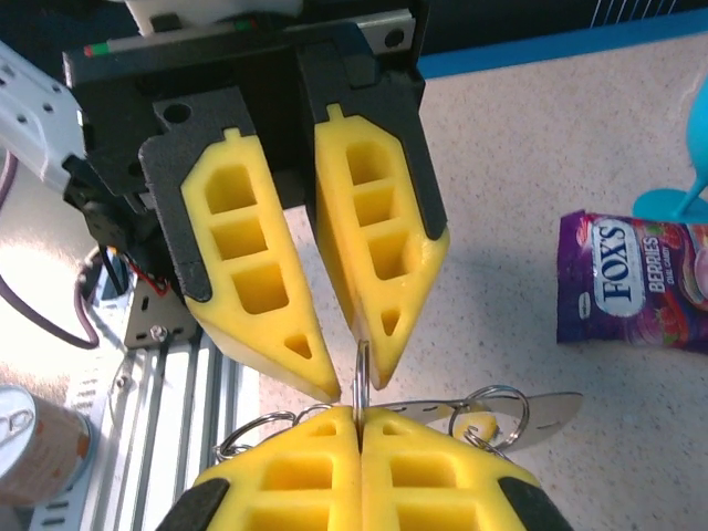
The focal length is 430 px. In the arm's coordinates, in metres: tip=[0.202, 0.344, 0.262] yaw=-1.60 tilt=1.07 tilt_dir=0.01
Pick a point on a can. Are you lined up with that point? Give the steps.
Can: at (45, 437)
Going straight down, the gripper lands at: (391, 527)
Error right in the picture ≈ -0.238 m
Error up in the picture ≈ 0.054 m
Picture right, in the arm's axes = (cos(yaw), sin(yaw)) = (cos(-1.60), sin(-1.60)) = (-0.029, -1.000)
Picture up, in the arm's axes = (-sin(yaw), cos(yaw)) = (1.000, -0.029)
Move = error right × picture right + error up × picture up = -0.238 × (-0.029, -1.000) + 0.054 × (1.000, -0.029) = (0.061, 0.236) m
Target = tip + move = (0.202, 0.344) + (0.061, 0.236) = (0.263, 0.580) m
Distance to move = √(0.061² + 0.236²) = 0.244 m
Lined up (within 0.02 m)? 0.244 ≥ 0.02, so no
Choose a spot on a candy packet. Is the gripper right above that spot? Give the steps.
Candy packet: at (633, 276)
Going straight down, the gripper lands at: (391, 527)
Error right in the picture ≈ 0.207 m
Error up in the picture ≈ 0.171 m
Picture right, in the arm's axes = (cos(yaw), sin(yaw)) = (cos(-1.60), sin(-1.60)) = (-0.029, -1.000)
Picture up, in the arm's axes = (-sin(yaw), cos(yaw)) = (1.000, -0.029)
Move = error right × picture right + error up × picture up = 0.207 × (-0.029, -1.000) + 0.171 × (1.000, -0.029) = (0.165, -0.212) m
Target = tip + move = (0.202, 0.344) + (0.165, -0.212) = (0.367, 0.132) m
Distance to move = √(0.165² + (-0.212)²) = 0.269 m
Lined up (within 0.02 m)? 0.269 ≥ 0.02, so no
